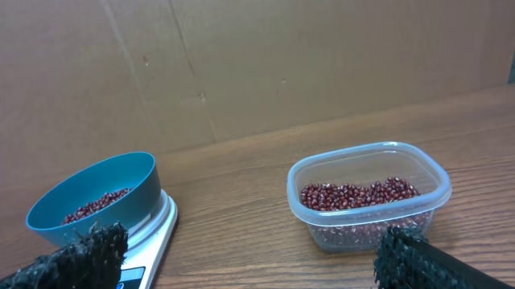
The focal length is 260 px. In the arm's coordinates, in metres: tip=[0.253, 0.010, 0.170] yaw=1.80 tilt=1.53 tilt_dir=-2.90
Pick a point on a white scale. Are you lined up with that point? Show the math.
White scale: at (150, 233)
Going straight down, the gripper lands: below the picture
Gap right in the picture ≈ -0.185 m
Gap up in the picture ≈ 0.191 m
Picture right, in the arm's axes = (cos(yaw), sin(yaw)) = (cos(1.80), sin(1.80)) = (-0.227, 0.974)
Picture up, in the arm's axes = (-sin(yaw), cos(yaw)) = (-0.974, -0.227)
Move = gap right × picture right + gap up × picture up = -0.185 × (-0.227, 0.974) + 0.191 × (-0.974, -0.227) = (-0.144, -0.224) m
Target = tip + move = (0.253, 0.010) + (-0.144, -0.224) = (0.109, -0.214) m
Distance to move = √((-0.144)² + (-0.224)²) = 0.266 m
Lined up (within 0.02 m)? 0.266 ≥ 0.02, so no
